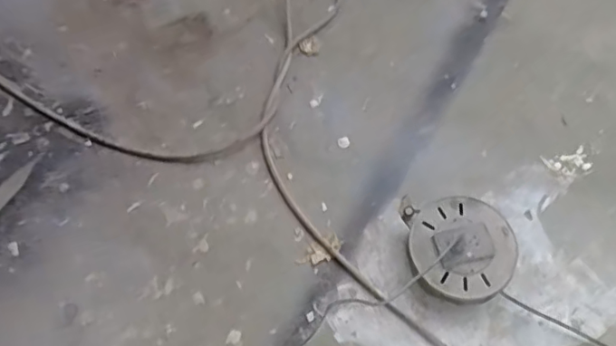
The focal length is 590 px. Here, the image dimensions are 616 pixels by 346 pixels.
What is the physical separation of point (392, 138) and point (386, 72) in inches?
7.93

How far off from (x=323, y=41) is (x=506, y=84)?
47.7 cm

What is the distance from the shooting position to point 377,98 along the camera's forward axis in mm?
1467

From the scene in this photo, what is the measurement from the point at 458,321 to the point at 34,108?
1.154 metres

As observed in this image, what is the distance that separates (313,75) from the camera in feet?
4.912

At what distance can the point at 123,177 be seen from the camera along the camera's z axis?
140.0 cm

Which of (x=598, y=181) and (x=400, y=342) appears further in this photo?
(x=598, y=181)

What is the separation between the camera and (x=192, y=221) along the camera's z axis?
4.412ft

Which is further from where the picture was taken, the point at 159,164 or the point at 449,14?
the point at 449,14

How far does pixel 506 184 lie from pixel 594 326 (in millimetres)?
352

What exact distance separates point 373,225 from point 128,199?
1.872 ft

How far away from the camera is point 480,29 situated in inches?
60.68

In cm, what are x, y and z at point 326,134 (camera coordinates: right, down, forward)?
(4.5, -9.3, 142.8)

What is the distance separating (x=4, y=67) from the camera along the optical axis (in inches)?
62.51

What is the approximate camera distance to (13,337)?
1.257 metres

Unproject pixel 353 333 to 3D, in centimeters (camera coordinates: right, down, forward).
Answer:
(9.6, 33.6, 122.9)

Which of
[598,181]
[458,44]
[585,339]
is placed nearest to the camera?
[585,339]

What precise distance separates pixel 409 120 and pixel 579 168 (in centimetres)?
40.4

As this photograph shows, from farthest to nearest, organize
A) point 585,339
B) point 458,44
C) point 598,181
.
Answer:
point 458,44 > point 598,181 > point 585,339

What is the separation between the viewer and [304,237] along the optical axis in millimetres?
1324

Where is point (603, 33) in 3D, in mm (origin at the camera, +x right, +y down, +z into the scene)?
(765, -362, 1521)

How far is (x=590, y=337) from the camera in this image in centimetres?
121.9

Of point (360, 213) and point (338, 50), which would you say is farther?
point (338, 50)
